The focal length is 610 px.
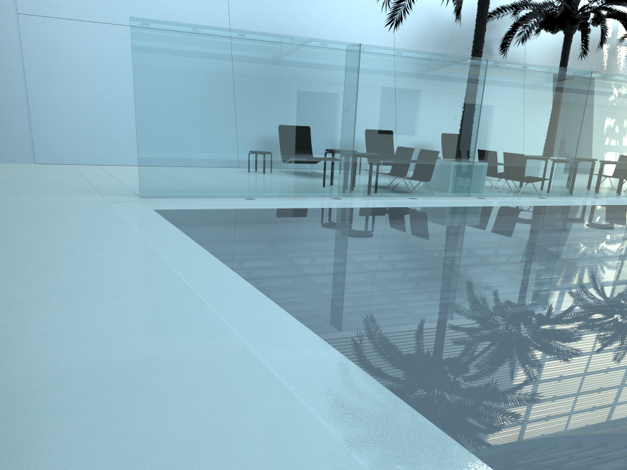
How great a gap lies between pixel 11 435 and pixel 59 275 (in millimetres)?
2934

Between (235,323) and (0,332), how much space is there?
154 centimetres

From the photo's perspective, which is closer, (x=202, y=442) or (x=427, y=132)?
(x=202, y=442)

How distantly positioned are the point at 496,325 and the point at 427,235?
4036mm

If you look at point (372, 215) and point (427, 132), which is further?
point (427, 132)

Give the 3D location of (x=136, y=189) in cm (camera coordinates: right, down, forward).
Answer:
(-322, -80, 1167)

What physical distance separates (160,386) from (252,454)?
2.89 feet

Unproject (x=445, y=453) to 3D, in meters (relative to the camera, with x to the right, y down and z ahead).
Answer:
(0.62, 1.02, 2.75)

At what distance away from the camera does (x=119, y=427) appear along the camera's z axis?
2.79 metres

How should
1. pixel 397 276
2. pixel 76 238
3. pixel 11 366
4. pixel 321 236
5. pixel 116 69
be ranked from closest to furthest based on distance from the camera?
1. pixel 11 366
2. pixel 397 276
3. pixel 76 238
4. pixel 321 236
5. pixel 116 69

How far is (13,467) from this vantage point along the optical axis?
7.94ft

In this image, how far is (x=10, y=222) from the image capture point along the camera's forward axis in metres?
7.81

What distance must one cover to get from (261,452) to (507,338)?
8.24 feet

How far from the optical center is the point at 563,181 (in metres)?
14.4

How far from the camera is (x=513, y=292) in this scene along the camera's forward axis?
5825 mm

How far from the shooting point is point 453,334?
452cm

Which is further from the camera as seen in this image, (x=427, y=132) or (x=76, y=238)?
(x=427, y=132)

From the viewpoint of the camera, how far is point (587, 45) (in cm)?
2083

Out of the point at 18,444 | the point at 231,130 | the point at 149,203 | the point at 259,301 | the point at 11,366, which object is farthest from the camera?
the point at 231,130

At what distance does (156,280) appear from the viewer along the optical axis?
214 inches

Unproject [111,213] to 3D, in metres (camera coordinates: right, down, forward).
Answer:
(-2.81, -0.27, 8.83)

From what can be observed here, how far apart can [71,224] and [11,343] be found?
4306 mm

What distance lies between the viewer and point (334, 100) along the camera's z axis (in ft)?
38.5
